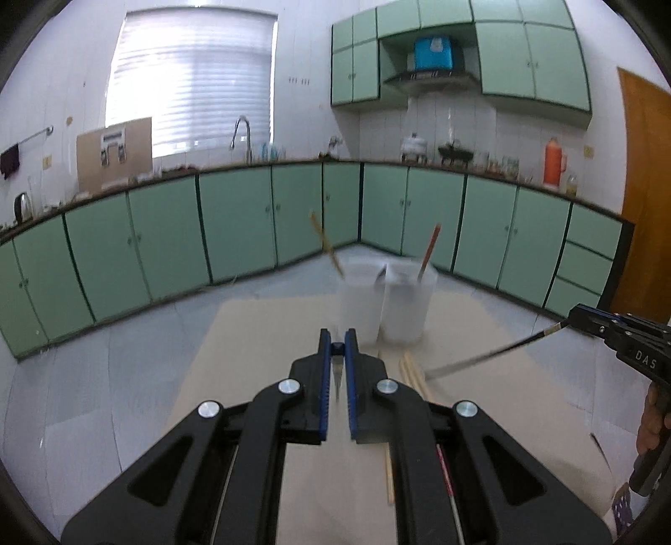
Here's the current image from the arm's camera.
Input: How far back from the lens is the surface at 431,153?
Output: 2.10 meters
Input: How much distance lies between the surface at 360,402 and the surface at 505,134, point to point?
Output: 2.29 meters
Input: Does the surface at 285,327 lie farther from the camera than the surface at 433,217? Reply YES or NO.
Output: NO
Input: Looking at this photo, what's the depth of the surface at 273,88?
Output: 1.81 meters
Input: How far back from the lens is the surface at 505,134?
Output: 1.51 meters
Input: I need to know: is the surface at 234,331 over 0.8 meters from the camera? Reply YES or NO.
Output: NO
